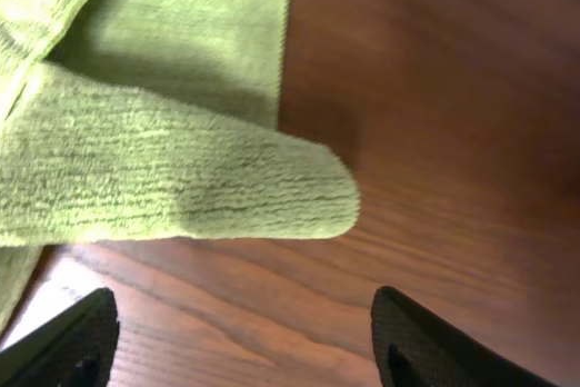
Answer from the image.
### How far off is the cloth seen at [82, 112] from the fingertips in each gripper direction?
61 millimeters to the left; 39 millimeters up; 66 millimeters forward.

